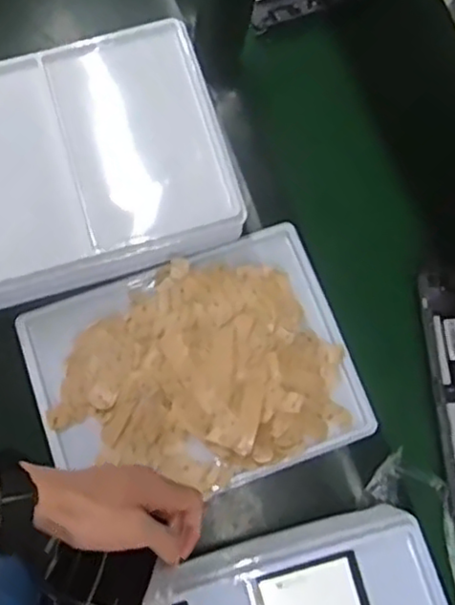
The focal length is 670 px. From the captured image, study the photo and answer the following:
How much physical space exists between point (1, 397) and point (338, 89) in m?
0.521

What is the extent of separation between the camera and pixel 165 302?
72.5 centimetres

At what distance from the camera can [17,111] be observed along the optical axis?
702mm

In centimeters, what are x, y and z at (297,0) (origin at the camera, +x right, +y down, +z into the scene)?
(8.9, -38.2, 81.6)

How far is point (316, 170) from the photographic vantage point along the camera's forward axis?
0.796 m

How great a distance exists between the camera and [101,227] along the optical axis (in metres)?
0.709

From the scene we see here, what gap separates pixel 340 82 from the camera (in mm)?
781

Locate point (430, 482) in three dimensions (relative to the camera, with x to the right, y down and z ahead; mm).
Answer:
(214, 188, 739)

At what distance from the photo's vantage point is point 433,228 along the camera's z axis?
2.483 feet

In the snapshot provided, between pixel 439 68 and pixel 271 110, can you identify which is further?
pixel 271 110

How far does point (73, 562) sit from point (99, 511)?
104mm

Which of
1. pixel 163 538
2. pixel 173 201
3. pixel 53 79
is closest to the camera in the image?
pixel 163 538

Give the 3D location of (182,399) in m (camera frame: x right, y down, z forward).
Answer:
(-0.048, 0.100, 0.703)

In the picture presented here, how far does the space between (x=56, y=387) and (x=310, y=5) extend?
1.830 feet

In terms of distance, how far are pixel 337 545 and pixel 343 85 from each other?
1.642ft

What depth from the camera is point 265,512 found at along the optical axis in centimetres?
71.9

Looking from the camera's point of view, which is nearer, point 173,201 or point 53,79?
point 53,79

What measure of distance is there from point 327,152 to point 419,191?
4.54 inches

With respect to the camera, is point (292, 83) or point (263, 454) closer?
point (263, 454)

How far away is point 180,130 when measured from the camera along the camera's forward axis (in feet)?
2.482

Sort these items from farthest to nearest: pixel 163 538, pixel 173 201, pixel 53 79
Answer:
1. pixel 173 201
2. pixel 53 79
3. pixel 163 538

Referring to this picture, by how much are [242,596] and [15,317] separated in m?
0.358

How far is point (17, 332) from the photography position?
28.30 inches
